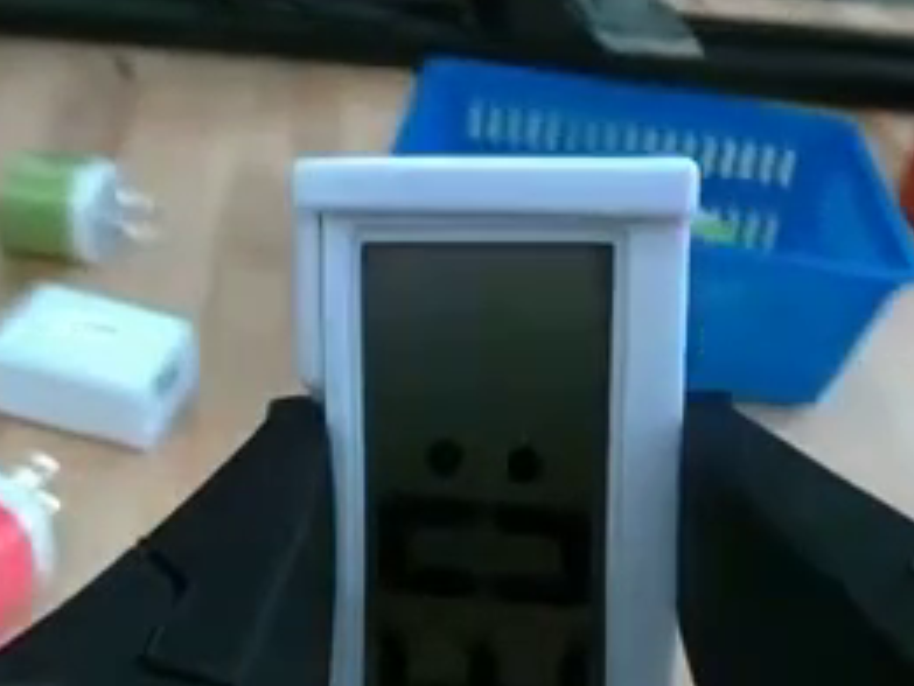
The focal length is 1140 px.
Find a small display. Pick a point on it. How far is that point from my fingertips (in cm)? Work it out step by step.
Where the fingertips would meet: at (527, 460), depth ≈ 10.9 cm
Small display: at (481, 309), depth ≈ 10.4 cm
Ahead = object depth - fingertip depth = 10.4 - 10.9 = -0.5 cm
Right of the fingertips ≈ -0.5 cm
Down from the fingertips ≈ -1.5 cm
Distance = √(ahead² + right² + down²) = √((-0.5)² + (-0.5)² + (-1.5)²) = 1.7 cm
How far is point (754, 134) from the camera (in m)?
0.406
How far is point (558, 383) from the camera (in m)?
0.104
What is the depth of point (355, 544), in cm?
10.5
